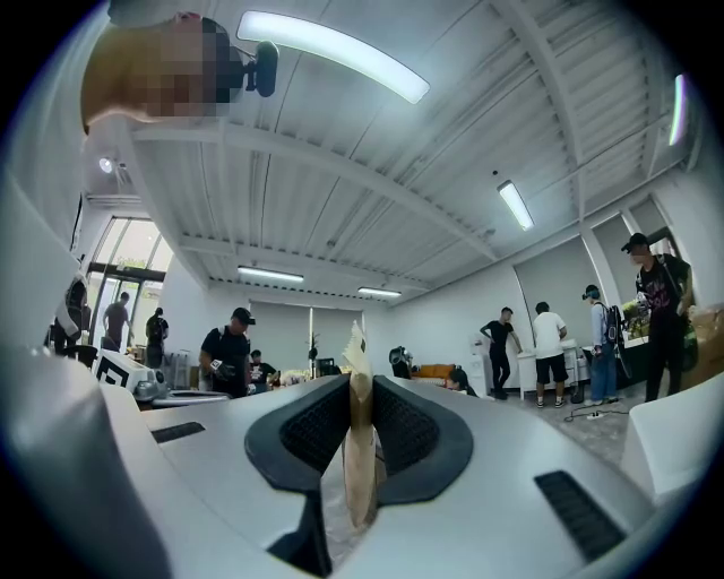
1. Tell me whether the point at column 233, row 308 is closer to the camera than the point at column 320, row 189. Answer yes or no.
No
2. Roughly how far is the point at column 283, row 253 from the point at column 311, row 344 in the actual scene? Give it in centimetres. Number only.
254
3. Depth to the point at column 243, row 301, please. Give it in centimetres. Number only.
388
4. Please compare the point at column 229, row 318 and the point at column 515, row 256 and say which is nearer to the camera.
point at column 515, row 256
5. I want to know how far the point at column 515, row 256 is from the point at column 320, row 189. Give it in centimetres. Number only.
397
